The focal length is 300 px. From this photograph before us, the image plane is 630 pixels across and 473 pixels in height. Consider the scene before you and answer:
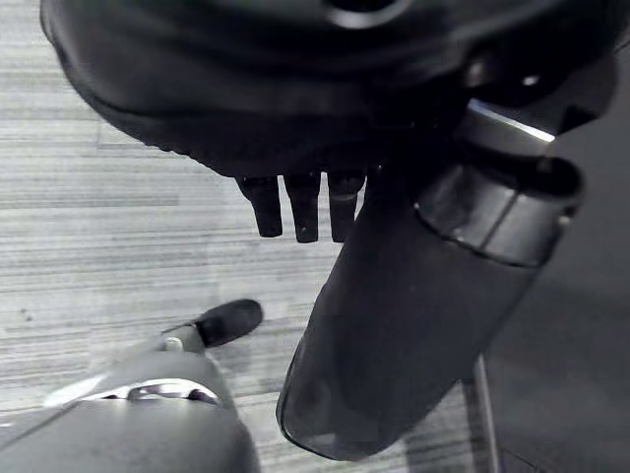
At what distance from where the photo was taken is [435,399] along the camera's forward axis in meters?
0.07

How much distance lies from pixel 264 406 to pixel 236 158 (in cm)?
59.7

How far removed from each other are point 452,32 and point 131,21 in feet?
0.14

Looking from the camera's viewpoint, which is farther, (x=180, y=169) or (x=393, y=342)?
(x=180, y=169)

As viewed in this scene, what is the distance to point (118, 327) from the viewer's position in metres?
0.51

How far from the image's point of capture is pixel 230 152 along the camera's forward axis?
0.221 ft

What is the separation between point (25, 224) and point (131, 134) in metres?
0.65

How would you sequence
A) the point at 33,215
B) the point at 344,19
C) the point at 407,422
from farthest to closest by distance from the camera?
the point at 33,215
the point at 407,422
the point at 344,19

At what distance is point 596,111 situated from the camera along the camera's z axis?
0.06m

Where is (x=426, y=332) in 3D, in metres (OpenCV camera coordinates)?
(0.018, 0.015, 0.054)

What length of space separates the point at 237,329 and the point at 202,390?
35.4cm

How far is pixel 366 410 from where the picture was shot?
7.2cm

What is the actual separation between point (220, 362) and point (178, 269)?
192mm

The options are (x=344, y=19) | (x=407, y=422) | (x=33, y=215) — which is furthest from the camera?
(x=33, y=215)

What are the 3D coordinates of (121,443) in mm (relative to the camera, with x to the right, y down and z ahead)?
(-77, 72, 111)

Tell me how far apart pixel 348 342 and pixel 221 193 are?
569 millimetres

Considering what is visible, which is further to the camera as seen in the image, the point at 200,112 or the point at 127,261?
the point at 127,261

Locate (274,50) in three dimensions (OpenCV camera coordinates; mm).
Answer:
(-8, -28, 42)

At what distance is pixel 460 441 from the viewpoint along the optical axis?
63.4 centimetres

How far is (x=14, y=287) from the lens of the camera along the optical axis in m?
0.49

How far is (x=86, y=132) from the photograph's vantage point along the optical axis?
0.55 meters

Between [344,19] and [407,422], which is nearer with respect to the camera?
[344,19]

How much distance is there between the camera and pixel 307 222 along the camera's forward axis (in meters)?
0.17
